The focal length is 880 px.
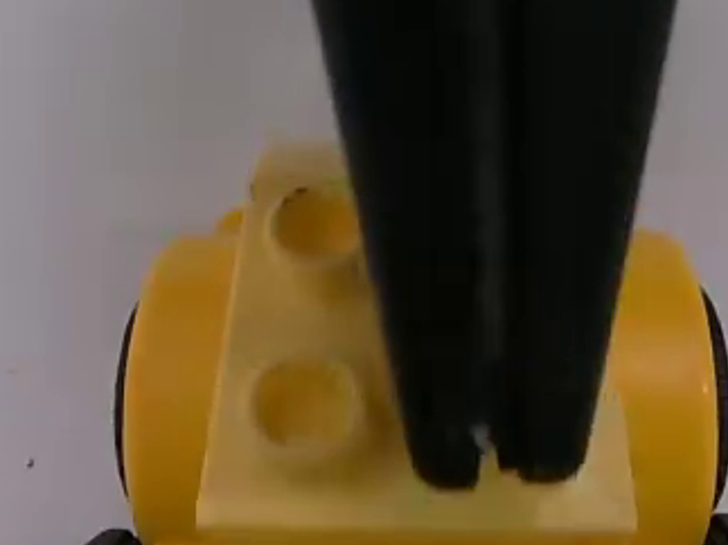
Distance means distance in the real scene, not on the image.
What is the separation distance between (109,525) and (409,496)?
57 millimetres

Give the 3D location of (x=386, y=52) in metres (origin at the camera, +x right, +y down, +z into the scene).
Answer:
(0.001, -0.011, 0.045)

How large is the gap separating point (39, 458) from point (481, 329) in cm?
8.1

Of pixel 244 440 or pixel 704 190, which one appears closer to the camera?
pixel 244 440

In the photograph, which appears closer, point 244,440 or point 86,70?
point 244,440

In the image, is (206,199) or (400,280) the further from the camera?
(206,199)

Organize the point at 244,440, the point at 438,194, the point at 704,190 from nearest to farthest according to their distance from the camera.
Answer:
1. the point at 438,194
2. the point at 244,440
3. the point at 704,190

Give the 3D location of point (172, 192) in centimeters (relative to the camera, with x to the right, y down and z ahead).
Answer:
(-2.9, -1.2, 13.4)

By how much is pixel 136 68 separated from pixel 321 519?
10.4cm

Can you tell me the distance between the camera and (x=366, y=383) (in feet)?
0.229

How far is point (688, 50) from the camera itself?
5.60 inches

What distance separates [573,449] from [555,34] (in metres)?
0.031

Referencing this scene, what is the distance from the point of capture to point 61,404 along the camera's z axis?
0.118 meters

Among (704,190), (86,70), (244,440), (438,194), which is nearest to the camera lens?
(438,194)

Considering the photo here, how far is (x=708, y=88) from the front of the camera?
5.42 inches

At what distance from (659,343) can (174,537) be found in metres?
0.048

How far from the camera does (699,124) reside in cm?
13.4

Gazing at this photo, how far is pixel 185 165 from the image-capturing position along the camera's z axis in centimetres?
13.7

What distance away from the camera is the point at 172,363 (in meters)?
0.082

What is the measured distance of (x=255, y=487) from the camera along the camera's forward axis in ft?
0.220

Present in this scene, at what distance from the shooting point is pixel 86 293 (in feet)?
0.414

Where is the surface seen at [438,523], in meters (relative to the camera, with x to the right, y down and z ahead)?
(0.005, 0.018, 0.064)
